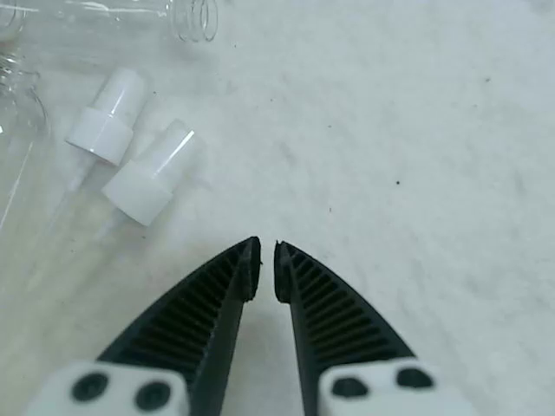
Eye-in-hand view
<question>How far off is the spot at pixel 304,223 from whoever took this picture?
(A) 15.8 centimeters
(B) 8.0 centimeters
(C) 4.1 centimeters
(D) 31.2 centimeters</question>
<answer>(A) 15.8 centimeters</answer>
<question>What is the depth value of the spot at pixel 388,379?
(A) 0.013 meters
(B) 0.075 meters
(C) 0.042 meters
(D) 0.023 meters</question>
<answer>(B) 0.075 meters</answer>
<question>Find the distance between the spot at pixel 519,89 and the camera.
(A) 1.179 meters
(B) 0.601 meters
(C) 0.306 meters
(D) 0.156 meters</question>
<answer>(D) 0.156 meters</answer>
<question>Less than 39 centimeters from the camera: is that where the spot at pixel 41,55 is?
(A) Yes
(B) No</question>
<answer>(A) Yes</answer>
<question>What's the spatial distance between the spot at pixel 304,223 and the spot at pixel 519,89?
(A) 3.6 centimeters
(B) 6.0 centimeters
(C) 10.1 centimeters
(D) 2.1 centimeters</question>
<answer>(C) 10.1 centimeters</answer>
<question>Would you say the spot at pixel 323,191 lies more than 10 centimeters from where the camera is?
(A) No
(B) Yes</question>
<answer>(B) Yes</answer>
